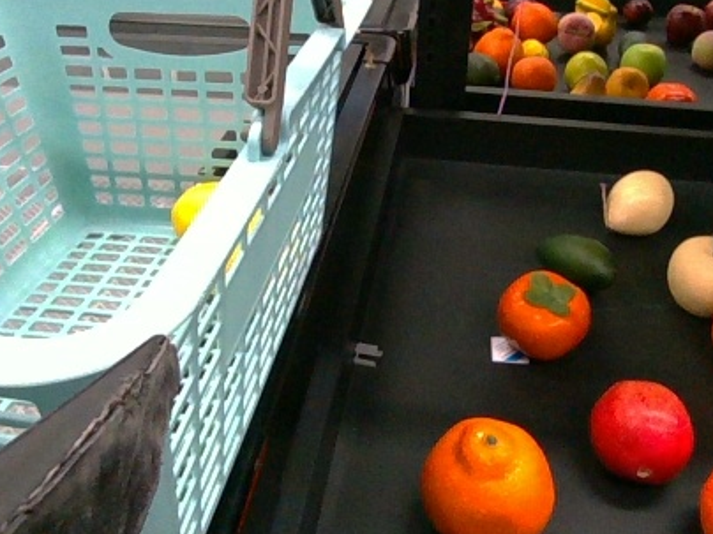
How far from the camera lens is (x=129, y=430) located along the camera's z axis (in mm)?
88

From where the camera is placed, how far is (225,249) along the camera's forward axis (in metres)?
0.22

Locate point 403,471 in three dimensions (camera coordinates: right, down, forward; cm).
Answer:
(3.8, 16.2, 56.9)

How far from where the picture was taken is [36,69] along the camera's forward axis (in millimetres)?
510

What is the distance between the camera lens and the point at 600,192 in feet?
3.03

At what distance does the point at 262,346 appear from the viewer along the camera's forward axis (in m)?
0.37

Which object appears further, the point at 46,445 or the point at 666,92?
the point at 666,92

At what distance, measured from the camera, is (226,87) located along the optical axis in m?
0.50

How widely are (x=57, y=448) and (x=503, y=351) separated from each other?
631 millimetres

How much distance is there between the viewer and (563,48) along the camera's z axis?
4.496 feet

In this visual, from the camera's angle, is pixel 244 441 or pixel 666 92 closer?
pixel 244 441

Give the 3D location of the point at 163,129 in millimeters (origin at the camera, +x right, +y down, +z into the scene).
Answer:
(-143, -103, 524)

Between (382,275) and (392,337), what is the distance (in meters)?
0.10

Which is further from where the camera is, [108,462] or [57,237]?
[57,237]

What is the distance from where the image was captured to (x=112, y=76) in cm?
51.0

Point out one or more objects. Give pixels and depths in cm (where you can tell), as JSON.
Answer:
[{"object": "small bright-yellow fruit", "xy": [195, 207]}, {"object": "red fruit", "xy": [643, 432], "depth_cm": 52.6}]

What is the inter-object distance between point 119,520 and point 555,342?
59.2 centimetres

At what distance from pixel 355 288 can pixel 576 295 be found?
208 mm
